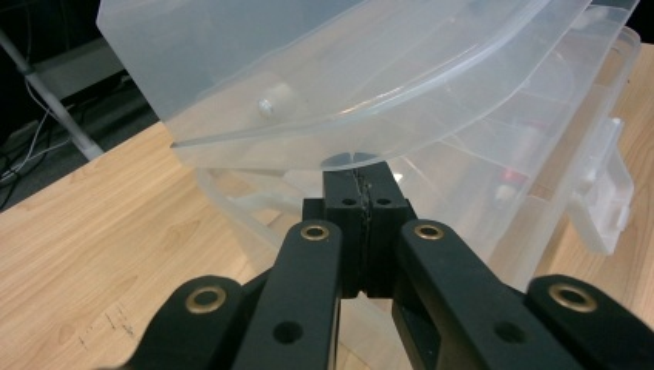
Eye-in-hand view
In terms of distance to the camera, between the surface at <116, 349> and the surface at <99, 190> the larger belongs to the surface at <99, 190>.
distance from the surface at <73, 188> to the surface at <116, 349> is roughly 0.205 metres
The distance from the camera to the surface at <195, 185> comes out to 0.339 metres.
Measured from the camera, the surface at <144, 228> is 0.307 metres away.
The photo places the surface at <70, 336> at a depth of 0.244 metres.
The surface at <99, 190> and the surface at <70, 336> sit about 0.158 metres from each other.
The actual distance between the surface at <195, 185> and the surface at <30, 211> is close to 0.171 metres.
